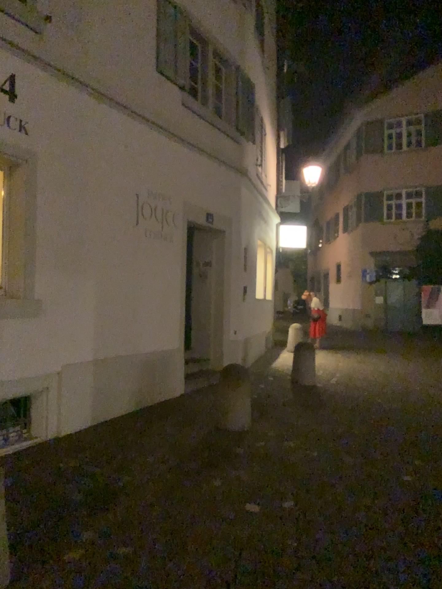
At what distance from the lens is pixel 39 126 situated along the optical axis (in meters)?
4.47

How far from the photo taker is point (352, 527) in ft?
10.5

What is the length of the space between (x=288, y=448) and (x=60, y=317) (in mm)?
2516

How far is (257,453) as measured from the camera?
4.44 m

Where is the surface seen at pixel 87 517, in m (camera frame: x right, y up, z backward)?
(-0.86, -1.49, -3.16)

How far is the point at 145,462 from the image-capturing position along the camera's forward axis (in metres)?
4.14

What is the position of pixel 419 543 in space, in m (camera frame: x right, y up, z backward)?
(1.24, -1.59, -3.04)

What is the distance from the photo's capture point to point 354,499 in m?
3.61

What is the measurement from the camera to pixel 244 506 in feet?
11.1

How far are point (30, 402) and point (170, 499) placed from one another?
1835 millimetres

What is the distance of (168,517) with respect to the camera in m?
3.17

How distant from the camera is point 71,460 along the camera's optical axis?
13.6ft

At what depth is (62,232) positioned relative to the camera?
4.75 m

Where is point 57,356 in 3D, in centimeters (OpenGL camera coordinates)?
(-157, -66, -471)

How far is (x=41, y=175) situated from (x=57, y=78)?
948 millimetres
